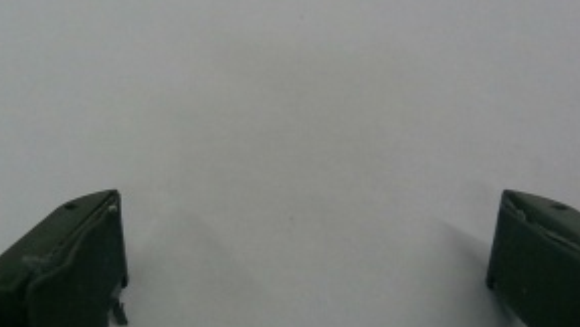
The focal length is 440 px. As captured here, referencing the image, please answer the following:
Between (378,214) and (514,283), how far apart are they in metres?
0.039

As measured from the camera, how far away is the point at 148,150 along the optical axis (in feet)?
0.399

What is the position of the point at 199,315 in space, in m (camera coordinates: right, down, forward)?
(-0.021, 0.036, 0.100)

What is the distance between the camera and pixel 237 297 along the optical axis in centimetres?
10.3

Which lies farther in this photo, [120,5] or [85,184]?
[120,5]

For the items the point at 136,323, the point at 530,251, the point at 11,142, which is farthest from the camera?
the point at 11,142

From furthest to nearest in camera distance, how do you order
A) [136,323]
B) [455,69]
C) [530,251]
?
[455,69] → [136,323] → [530,251]

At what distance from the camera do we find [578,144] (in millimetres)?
130

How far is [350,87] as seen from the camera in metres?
0.136

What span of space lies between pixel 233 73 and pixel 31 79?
0.202ft

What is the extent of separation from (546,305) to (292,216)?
5.9cm

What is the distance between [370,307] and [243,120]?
6.2cm

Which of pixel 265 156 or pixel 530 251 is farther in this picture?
pixel 265 156

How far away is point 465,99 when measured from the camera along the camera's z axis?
0.136m

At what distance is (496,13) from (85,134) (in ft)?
0.456

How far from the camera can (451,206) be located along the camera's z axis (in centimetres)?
11.8

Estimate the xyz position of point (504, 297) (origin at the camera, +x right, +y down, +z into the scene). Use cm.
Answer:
(4.4, 2.8, 9.1)

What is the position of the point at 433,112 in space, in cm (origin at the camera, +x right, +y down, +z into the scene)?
(4.2, -1.5, 13.3)

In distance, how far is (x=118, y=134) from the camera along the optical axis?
0.406 feet

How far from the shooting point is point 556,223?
0.075m

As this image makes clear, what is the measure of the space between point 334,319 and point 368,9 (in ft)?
0.344

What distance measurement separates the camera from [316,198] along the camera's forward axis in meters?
0.117

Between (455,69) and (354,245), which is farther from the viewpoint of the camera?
(455,69)
